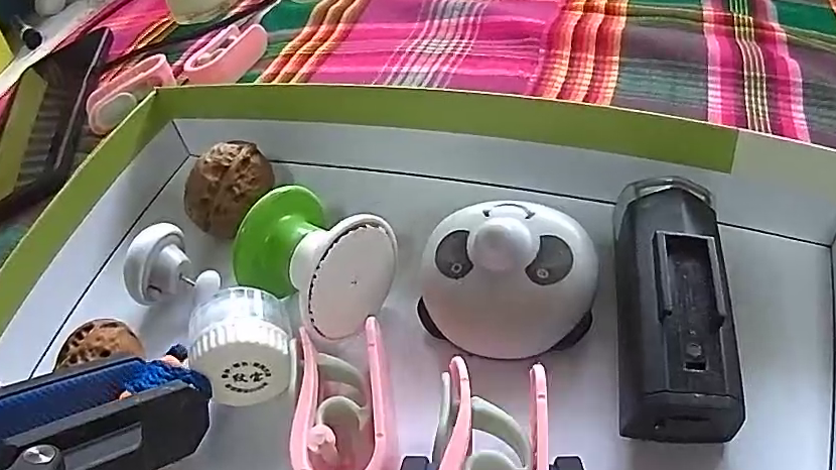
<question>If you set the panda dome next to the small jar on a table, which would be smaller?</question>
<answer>The small jar</answer>
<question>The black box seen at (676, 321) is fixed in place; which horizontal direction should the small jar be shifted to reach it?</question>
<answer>Right</answer>
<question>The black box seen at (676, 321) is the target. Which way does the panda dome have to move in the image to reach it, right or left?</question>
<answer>Right</answer>
